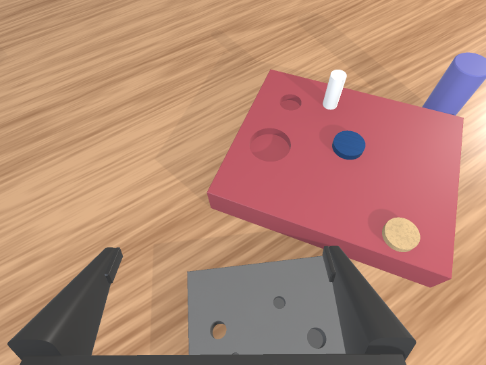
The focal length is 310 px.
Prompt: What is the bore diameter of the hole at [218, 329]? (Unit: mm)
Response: ~12 mm

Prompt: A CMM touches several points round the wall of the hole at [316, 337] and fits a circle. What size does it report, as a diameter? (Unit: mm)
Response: ~14 mm

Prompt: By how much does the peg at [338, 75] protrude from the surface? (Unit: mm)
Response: ~38 mm

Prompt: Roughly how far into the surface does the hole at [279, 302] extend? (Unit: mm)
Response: ~8 mm

